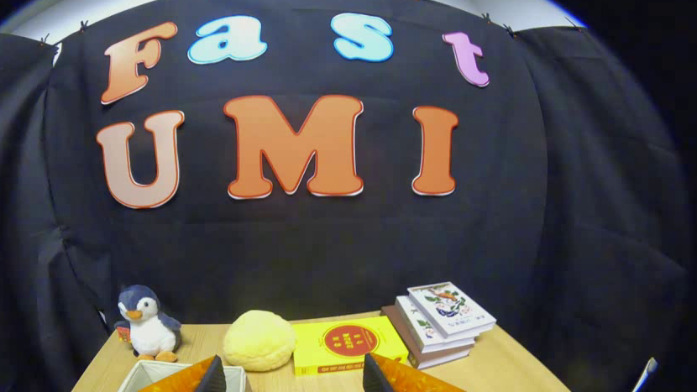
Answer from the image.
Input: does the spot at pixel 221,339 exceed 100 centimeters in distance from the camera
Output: Nope
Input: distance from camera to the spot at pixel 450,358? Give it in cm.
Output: 50.4 centimeters
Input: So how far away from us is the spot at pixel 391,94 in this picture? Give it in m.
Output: 0.742 meters
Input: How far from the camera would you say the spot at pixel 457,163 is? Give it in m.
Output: 0.822 meters
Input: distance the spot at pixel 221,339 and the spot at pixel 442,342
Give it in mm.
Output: 551 millimeters
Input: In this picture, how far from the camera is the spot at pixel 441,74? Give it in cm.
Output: 78.0 centimeters
